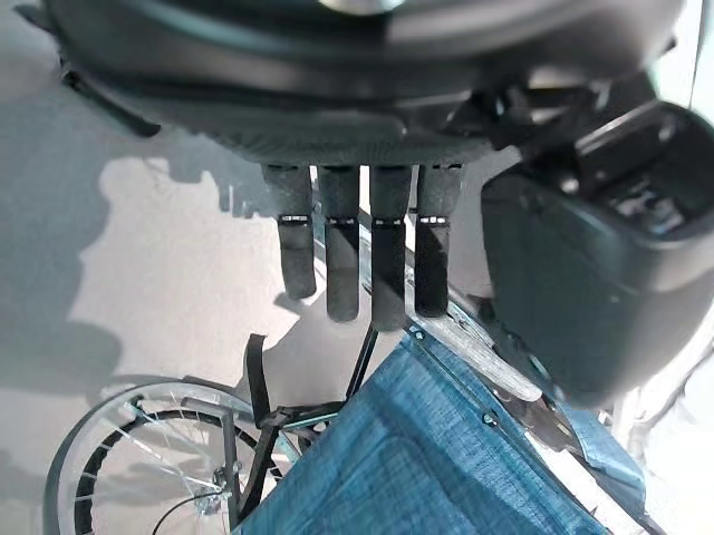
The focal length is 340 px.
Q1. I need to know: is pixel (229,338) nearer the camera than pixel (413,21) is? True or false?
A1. False.

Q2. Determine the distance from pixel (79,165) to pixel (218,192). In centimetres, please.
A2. 21.2

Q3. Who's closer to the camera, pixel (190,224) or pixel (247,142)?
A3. pixel (247,142)

